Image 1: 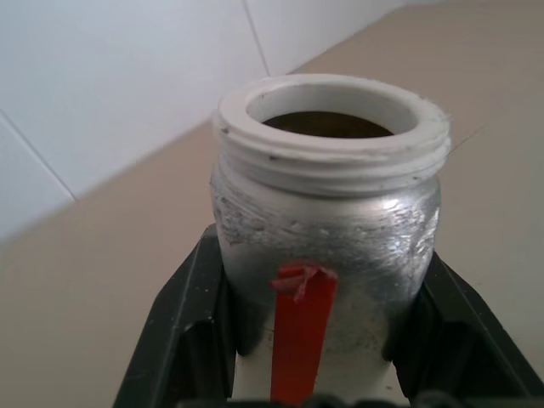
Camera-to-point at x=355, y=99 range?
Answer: around 2.6 inches
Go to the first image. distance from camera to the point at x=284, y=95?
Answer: around 2.6 inches
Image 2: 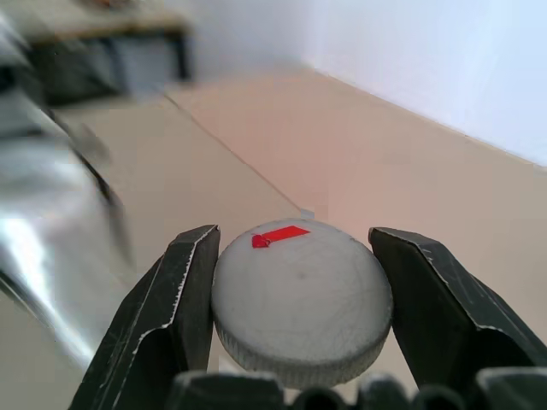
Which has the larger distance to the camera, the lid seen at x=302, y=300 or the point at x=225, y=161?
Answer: the point at x=225, y=161
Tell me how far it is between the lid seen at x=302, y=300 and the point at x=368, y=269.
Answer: around 0.8 inches
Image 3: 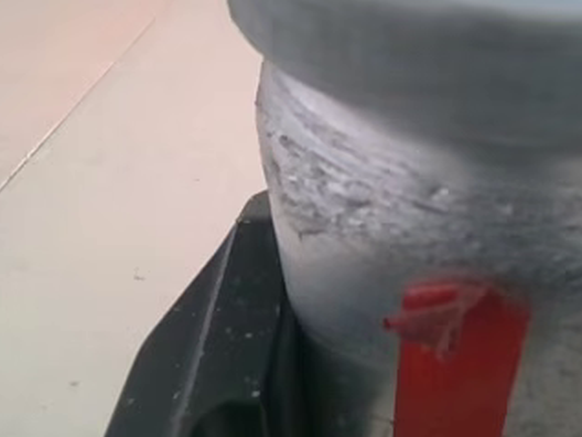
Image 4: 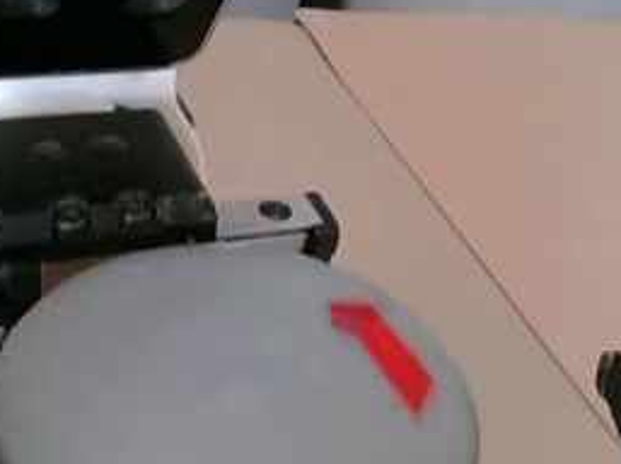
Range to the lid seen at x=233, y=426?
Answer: around 3.5 inches
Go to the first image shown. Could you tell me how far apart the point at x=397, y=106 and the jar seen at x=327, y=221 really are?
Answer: around 1.1 inches
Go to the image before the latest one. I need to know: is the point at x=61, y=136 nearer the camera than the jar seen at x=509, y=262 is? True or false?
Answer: false
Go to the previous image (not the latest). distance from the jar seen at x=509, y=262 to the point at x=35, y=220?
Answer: around 13.1 inches
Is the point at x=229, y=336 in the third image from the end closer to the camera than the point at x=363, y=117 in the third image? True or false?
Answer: false
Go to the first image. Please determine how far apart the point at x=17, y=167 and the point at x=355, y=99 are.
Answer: around 20.6 inches
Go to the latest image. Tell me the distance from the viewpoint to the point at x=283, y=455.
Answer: around 3.4 inches
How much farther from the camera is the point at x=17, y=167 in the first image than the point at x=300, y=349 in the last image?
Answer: 13.7 inches
